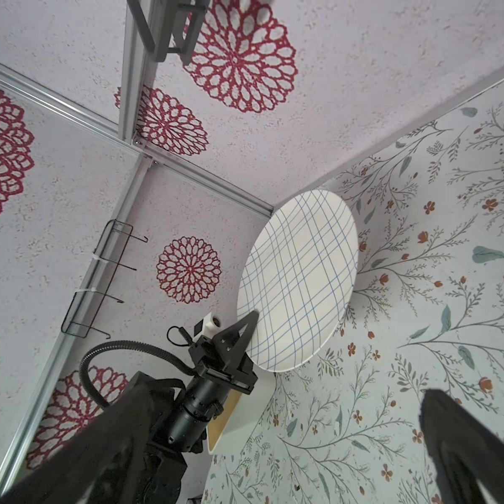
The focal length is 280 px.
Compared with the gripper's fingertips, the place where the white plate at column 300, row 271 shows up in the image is higher.
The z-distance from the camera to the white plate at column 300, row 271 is 377 millimeters.
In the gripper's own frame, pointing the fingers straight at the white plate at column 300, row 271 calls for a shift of 15 millimeters right and 108 millimeters down.
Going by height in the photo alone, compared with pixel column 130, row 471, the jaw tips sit higher.
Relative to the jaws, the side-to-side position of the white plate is 15 millimeters right.
